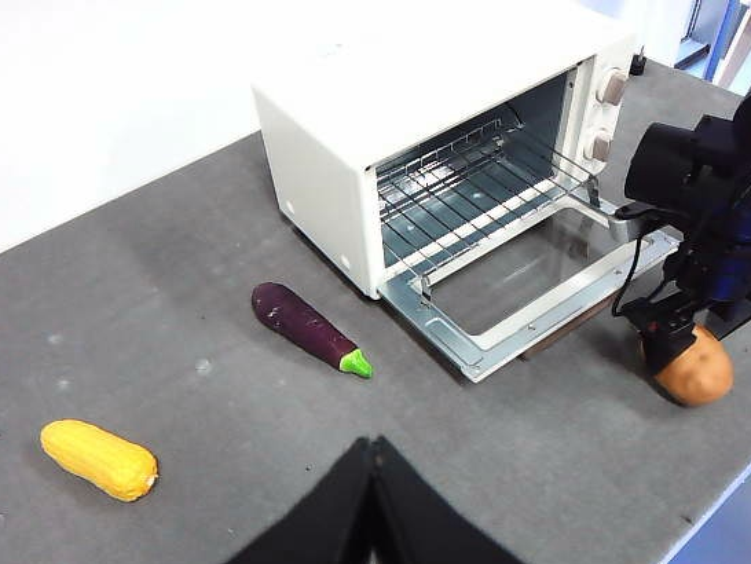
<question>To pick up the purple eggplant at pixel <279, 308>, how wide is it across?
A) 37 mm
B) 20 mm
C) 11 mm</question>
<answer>A)</answer>
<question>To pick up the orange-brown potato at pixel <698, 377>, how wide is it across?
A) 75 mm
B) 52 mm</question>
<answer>B)</answer>
